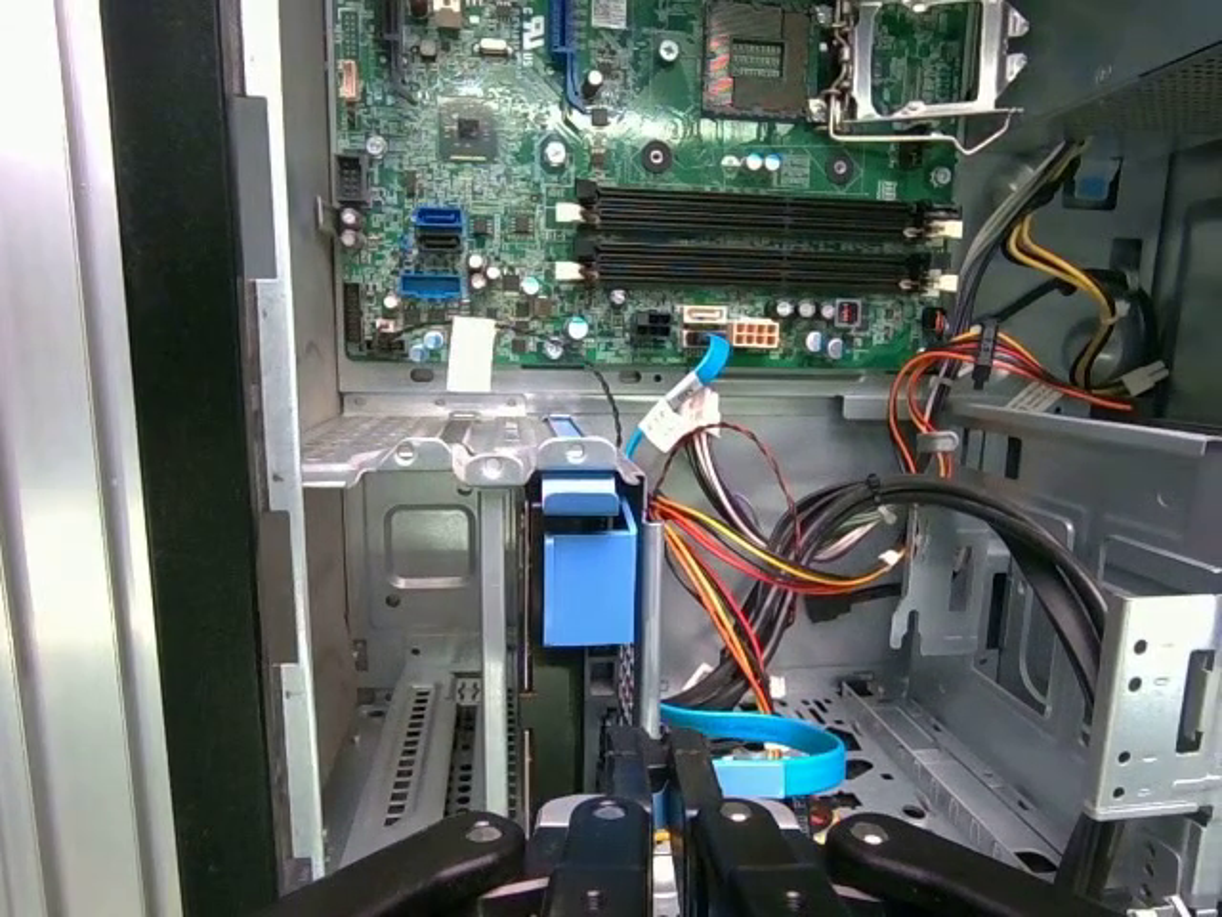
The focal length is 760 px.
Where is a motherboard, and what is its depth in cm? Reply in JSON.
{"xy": [613, 180], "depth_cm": 29.4}
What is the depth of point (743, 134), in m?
0.298
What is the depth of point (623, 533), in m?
0.172
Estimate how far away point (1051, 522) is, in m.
0.258
